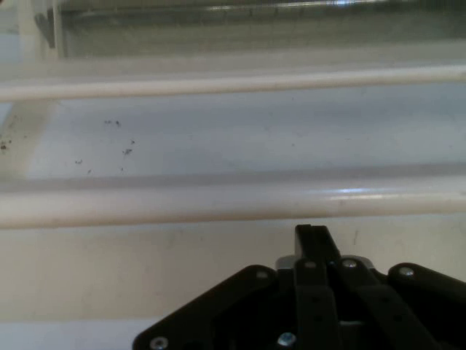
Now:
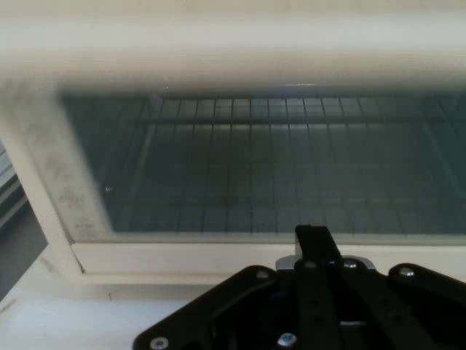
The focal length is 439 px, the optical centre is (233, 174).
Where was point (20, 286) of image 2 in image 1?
out of view
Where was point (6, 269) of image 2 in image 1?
out of view
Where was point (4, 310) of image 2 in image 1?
out of view
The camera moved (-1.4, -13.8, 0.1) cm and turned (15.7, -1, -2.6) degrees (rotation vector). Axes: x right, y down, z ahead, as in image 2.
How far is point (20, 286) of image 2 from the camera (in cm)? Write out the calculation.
Match in image 1: out of view, so can't triangulate
Depth by eye ≈ 44.0 cm
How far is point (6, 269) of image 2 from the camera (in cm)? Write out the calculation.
Match in image 1: out of view, so can't triangulate
Depth by eye ≈ 45.7 cm
